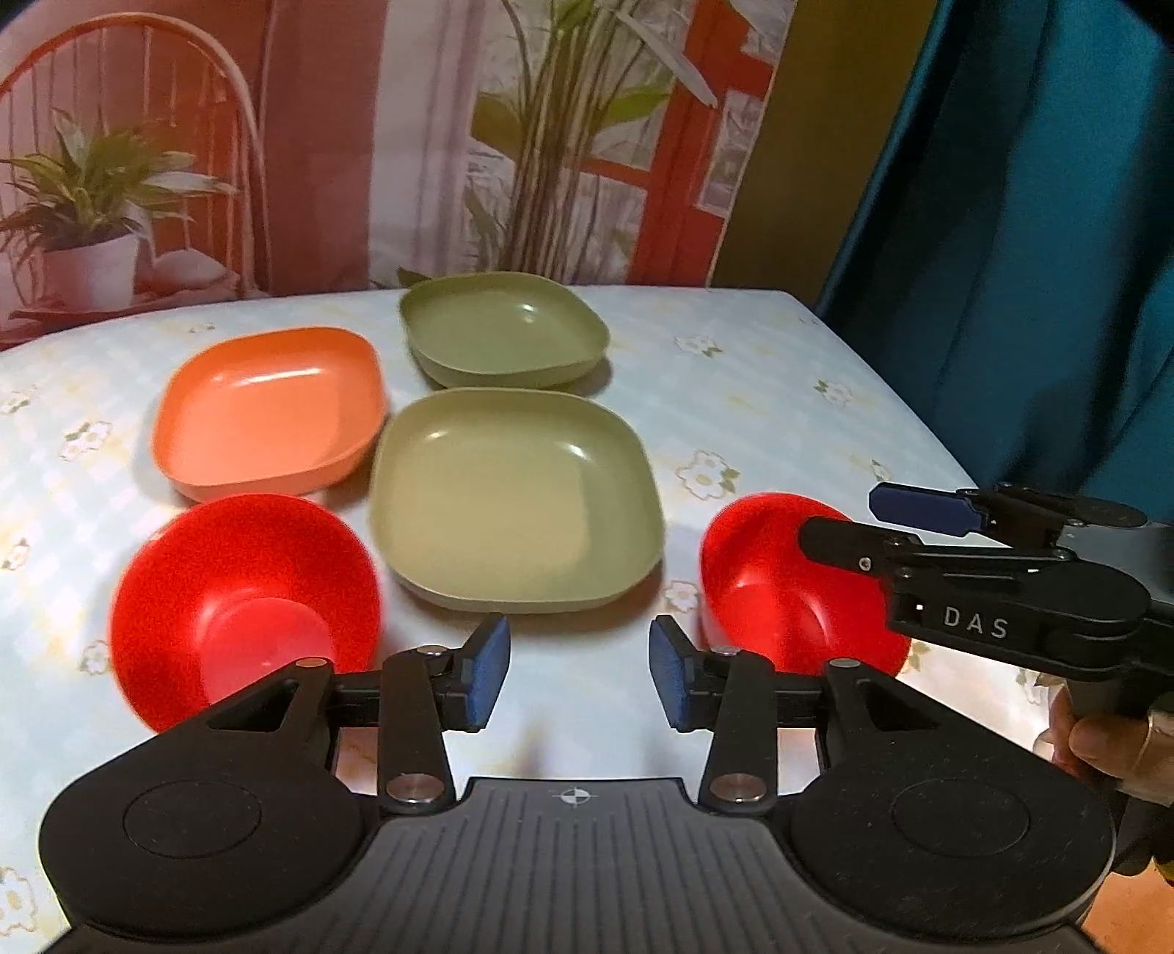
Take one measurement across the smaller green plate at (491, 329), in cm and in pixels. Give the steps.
Actual size ≈ 14.2 cm
Opposite edges: (406, 330), (607, 330)
Size in pixels = 607 - 406 = 201 px
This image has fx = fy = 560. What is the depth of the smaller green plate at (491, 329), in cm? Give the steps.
Distance = focal length · actual size / size in pixels = 560 · 14.2 / 201 = 39.6 cm
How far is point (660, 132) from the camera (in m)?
0.445
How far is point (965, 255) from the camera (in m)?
0.389
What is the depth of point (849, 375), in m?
0.481
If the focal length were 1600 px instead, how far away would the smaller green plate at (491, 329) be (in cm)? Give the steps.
Distance = focal length · actual size / size in pixels = 1600 · 14.2 / 201 = 113.0 cm
